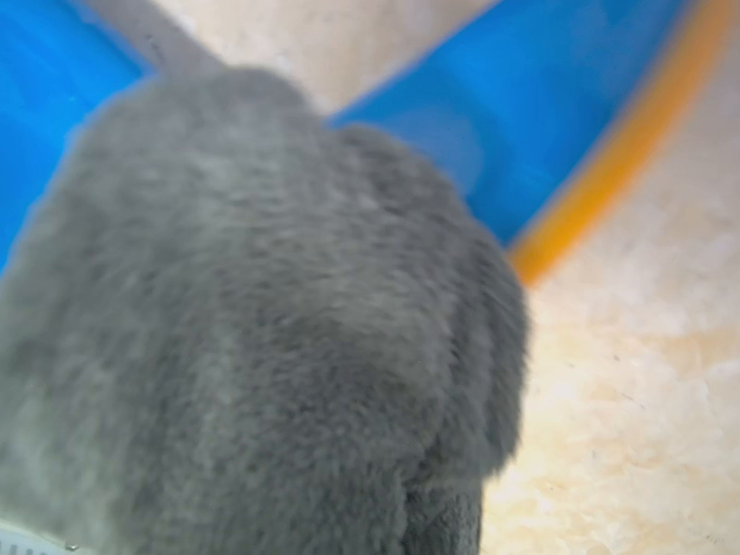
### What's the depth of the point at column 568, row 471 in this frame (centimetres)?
22.9 centimetres

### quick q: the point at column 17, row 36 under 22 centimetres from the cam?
yes

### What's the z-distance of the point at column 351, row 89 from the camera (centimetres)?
14.0 centimetres

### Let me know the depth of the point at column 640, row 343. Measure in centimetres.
19.5 centimetres

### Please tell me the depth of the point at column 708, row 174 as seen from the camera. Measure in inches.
6.4 inches

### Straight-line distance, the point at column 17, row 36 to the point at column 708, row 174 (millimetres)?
298 millimetres

